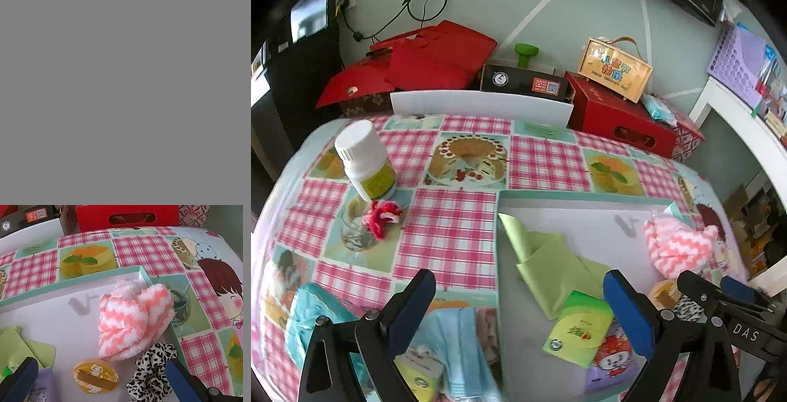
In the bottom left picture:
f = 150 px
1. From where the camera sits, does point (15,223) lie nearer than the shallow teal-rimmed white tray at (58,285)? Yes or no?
No
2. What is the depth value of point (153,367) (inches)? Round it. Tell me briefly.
In camera coordinates, point (153,367) has a depth of 6 in.
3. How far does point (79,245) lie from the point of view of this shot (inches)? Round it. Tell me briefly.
The distance from the camera to point (79,245) is 12 in.
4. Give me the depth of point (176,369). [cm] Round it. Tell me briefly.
The camera is separated from point (176,369) by 9 cm.
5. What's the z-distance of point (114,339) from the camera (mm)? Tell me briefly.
In this image, the depth of point (114,339) is roughly 146 mm.
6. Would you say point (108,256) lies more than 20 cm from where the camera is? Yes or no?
Yes
